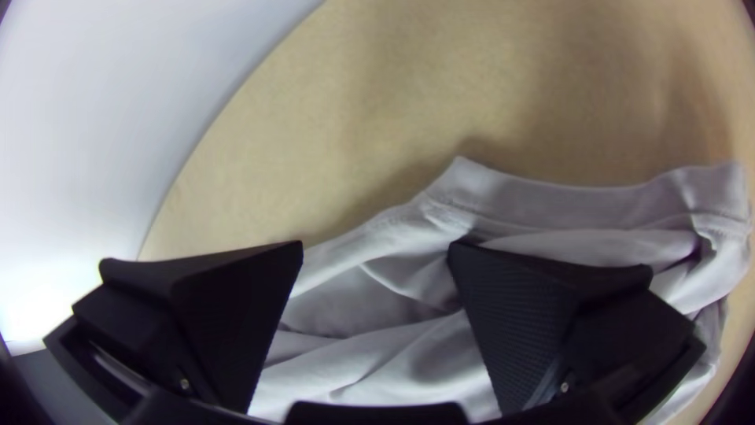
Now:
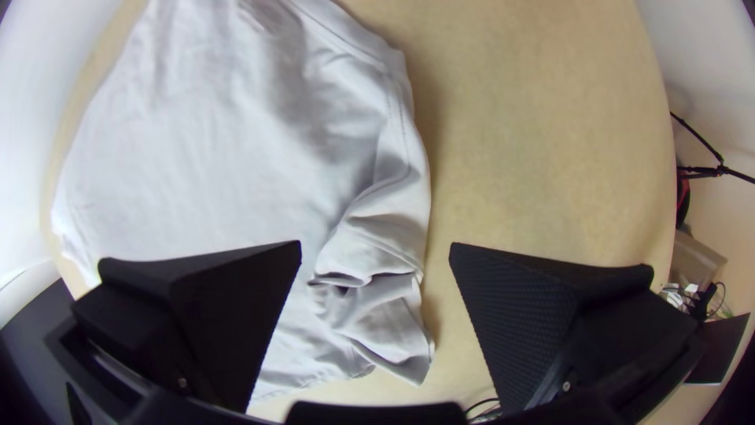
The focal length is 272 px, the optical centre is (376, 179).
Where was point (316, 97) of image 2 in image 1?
hidden
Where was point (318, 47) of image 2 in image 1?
hidden
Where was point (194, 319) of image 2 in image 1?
on the gripper
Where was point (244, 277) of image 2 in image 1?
on the gripper
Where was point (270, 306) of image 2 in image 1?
on the gripper
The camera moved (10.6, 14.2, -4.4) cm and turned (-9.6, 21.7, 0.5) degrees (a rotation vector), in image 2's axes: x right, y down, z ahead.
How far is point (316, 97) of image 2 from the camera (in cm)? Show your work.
Same point in image 1: hidden, so can't triangulate
Depth by eye ~ 18.5 cm
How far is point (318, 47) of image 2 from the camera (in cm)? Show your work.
Same point in image 1: hidden, so can't triangulate
Depth by eye ~ 17.6 cm
